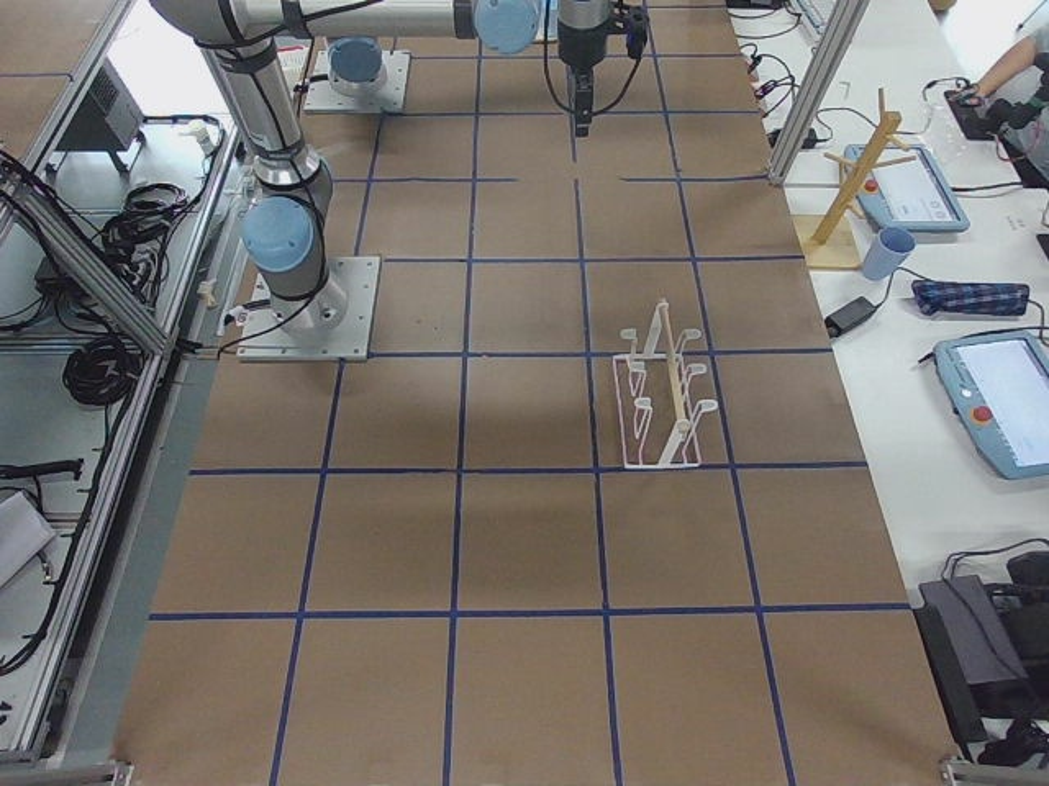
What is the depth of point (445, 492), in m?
1.044
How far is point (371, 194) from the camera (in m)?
1.399
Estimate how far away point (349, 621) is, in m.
0.938
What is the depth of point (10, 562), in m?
1.592
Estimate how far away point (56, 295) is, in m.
2.038
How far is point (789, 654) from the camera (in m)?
0.913
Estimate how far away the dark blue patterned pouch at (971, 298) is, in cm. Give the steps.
Actual size ≈ 22.8 cm
Opposite edges: (916, 297), (1026, 300)
Size in pixels = √((1026 − 916)² + (300 − 297)²) = 110 px
Focal length ≈ 600 px
Depth = focal length × actual size ÷ size in pixels = 600 × 22.8 ÷ 110 = 124.4 cm
